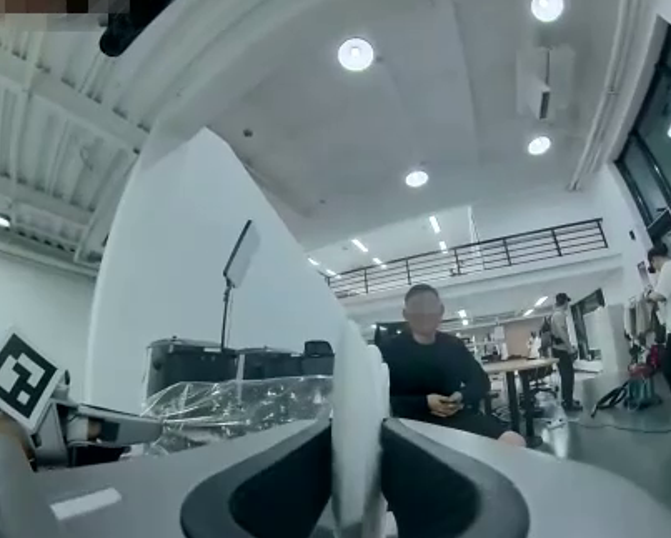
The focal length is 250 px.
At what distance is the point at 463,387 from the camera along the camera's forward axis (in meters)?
1.046

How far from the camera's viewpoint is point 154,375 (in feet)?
4.339

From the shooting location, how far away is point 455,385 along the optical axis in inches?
41.61

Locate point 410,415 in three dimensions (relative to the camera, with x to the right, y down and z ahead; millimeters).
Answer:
(313, 619, 927)

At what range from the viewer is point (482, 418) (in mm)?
907

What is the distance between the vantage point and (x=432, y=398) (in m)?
0.952

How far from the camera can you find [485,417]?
915 mm

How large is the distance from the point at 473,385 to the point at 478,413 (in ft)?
0.465

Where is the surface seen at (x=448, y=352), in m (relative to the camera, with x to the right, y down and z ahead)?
(0.567, 0.412, 1.139)

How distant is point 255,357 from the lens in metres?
2.055

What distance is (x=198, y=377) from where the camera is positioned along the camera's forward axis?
138.9cm

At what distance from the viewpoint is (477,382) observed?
106.6 centimetres

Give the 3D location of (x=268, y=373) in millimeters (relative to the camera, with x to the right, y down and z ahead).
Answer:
(-587, 893, 2030)
